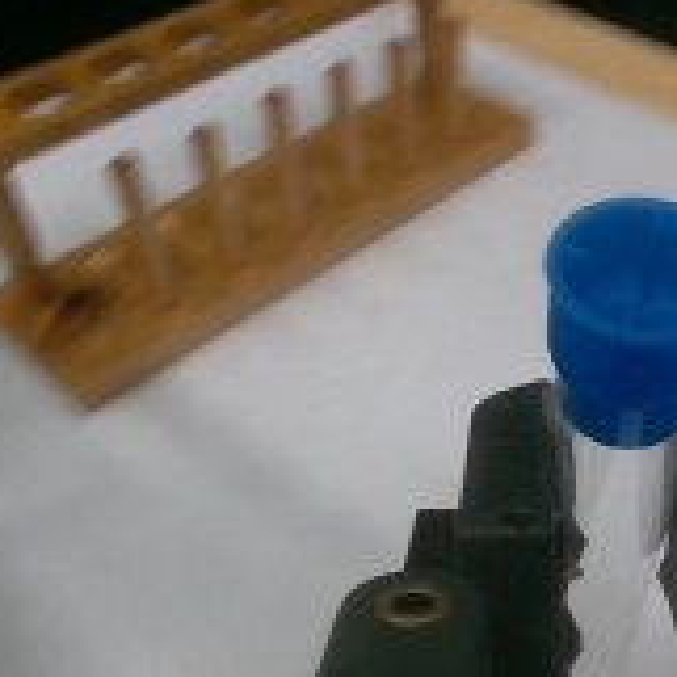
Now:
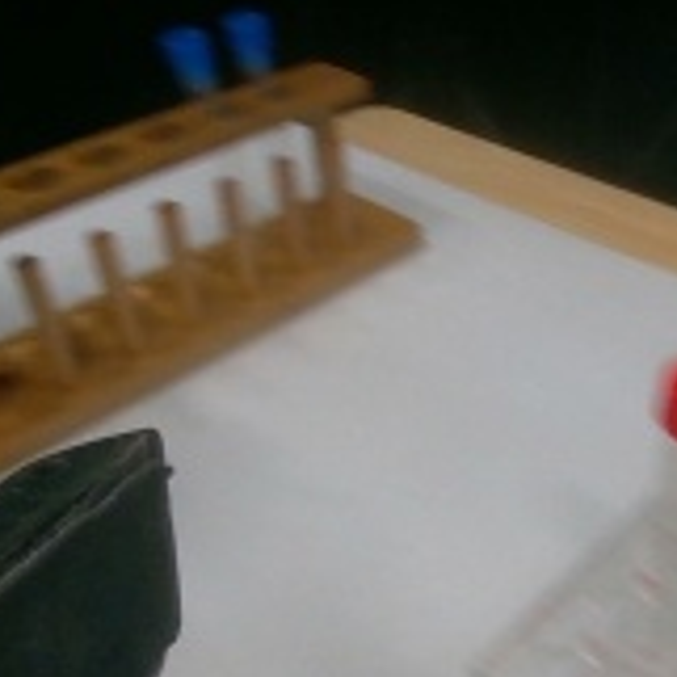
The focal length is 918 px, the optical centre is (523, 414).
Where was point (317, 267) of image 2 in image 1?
[426, 166]
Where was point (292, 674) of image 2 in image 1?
hidden
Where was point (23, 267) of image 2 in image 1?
[118, 166]
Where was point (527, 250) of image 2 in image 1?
[652, 148]
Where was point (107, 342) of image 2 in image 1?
[203, 253]
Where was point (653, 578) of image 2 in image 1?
out of view
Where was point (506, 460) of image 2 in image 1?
hidden
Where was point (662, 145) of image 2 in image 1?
out of view
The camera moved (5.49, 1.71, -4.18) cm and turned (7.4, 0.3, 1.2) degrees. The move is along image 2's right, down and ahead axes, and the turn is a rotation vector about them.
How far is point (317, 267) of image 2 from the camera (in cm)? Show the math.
Match in image 1: (426, 166)
Lens distortion: small
Without the rotation = (426, 166) rotated by (-7.4, -0.3, -1.2) degrees = (420, 292)
Shift in x = 420 - 317 = 103 px
Pixels from centre = 420 - 523 = -103 px
Depth = (focal length * move right - pixels from centre * move ahead) / shift = (918 * 5.49 - (-103) * (-4.18)) / 103 = (5039.82 - 430.54) / 103 = 4609.28 / 103 = 44.8 cm
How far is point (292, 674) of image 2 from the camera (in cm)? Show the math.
Match in image 1: hidden, so can't triangulate
Depth ≈ 28.8 cm
